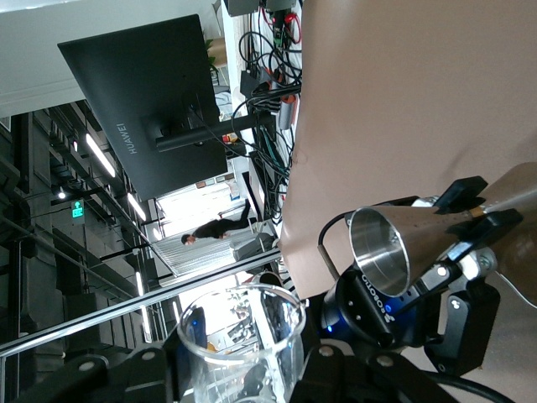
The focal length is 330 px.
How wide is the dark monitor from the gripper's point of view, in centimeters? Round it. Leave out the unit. 31
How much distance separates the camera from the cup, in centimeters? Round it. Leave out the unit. 15
